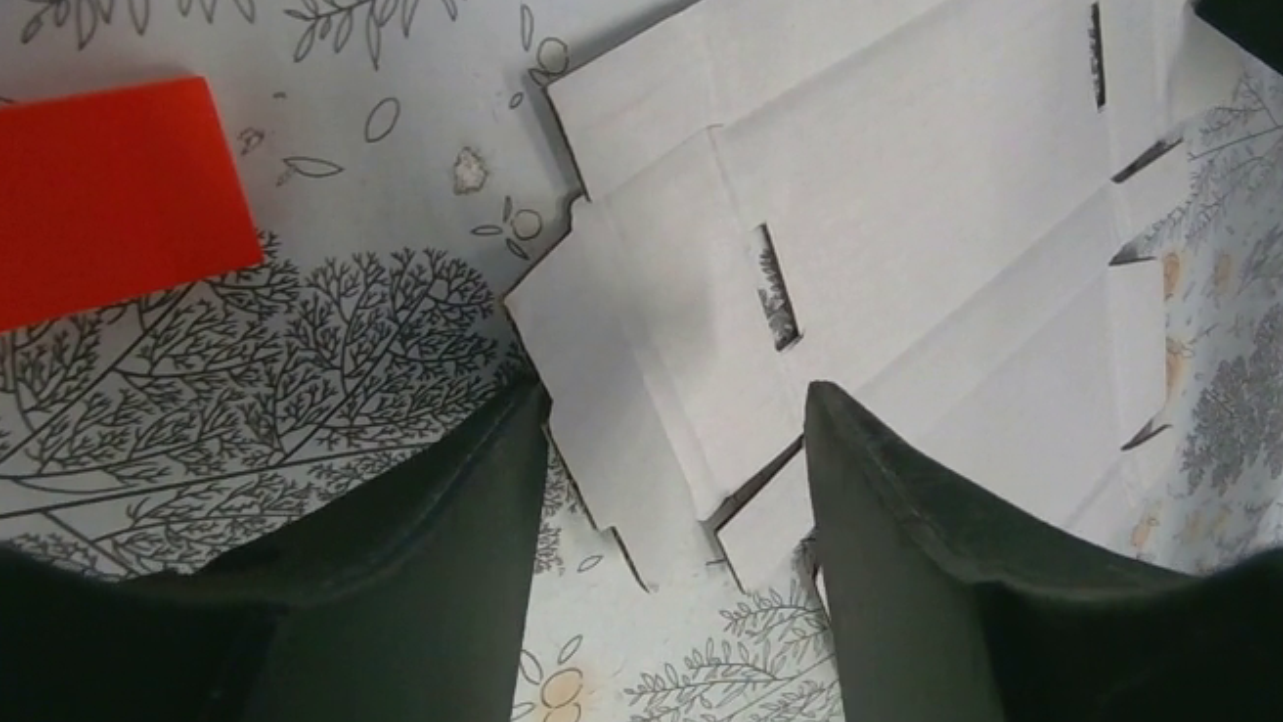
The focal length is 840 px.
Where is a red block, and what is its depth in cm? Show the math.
Position in the image: (53, 208)
Edge pixels: (9, 106), (63, 314)
Size in the image = sqrt((63 - 9)^2 + (314 - 106)^2) = 215 px
Actual size: about 2.4 cm
Depth = focal length * actual size / size in the image = 840 * 2.4 / 215 = 9.4 cm
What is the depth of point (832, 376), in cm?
19.7
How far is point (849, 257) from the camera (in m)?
0.189
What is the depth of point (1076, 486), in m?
0.283
